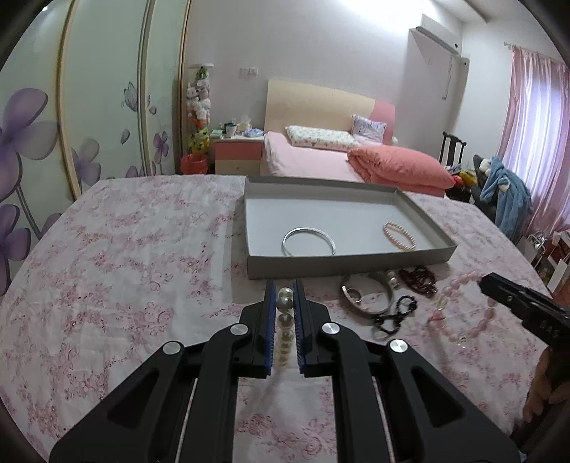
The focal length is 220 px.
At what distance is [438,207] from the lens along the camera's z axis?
1.573ft

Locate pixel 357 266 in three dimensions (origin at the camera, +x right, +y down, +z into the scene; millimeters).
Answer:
(86, 41, 247)

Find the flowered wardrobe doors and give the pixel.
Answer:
(43, 135)

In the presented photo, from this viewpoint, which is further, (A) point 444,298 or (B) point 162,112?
(B) point 162,112

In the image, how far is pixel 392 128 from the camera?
2153 millimetres

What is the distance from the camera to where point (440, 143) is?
2.40 meters

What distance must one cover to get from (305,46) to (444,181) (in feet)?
5.94

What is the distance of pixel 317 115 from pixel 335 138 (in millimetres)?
391

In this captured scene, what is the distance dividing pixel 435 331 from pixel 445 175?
1.48 metres

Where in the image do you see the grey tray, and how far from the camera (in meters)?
(342,265), 0.241 meters

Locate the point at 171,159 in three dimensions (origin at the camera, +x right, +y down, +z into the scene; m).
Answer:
(-1.065, -0.678, 1.799)

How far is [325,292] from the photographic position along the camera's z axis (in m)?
0.23

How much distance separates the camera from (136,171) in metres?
1.19

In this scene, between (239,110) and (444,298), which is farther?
(239,110)

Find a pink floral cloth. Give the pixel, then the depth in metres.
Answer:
(125, 256), 0.228 metres

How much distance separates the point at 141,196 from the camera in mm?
349

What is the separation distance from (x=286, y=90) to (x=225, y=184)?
6.354ft

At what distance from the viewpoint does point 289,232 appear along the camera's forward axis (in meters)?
0.30

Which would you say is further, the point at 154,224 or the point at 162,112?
the point at 162,112

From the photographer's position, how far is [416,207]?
37.8cm

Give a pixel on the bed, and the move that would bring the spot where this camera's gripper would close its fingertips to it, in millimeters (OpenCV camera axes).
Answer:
(306, 160), offset (163, -540, 1385)
